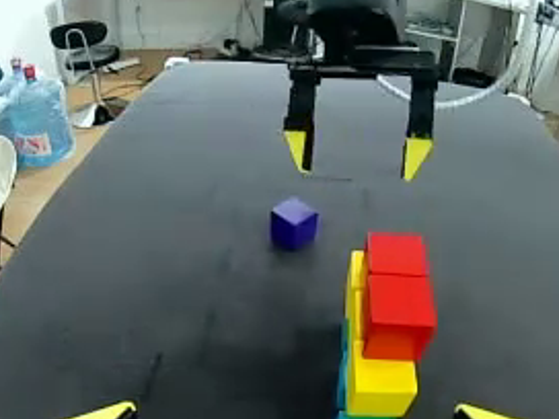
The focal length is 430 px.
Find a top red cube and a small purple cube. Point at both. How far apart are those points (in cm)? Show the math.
Top red cube: at (389, 253), depth ≈ 22.3 cm
Small purple cube: at (294, 222), depth ≈ 37.6 cm
Difference in the image plane ≈ 5.6 cm
Depth difference = 37.6 − 22.3 = 15.3 cm
Straight-line distance = √(difference in the image plane² + depth difference²) = √(5.6² + 15.3²) = 16.3 cm
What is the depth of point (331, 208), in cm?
44.1
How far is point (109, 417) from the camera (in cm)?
9.5
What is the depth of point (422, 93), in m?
0.331
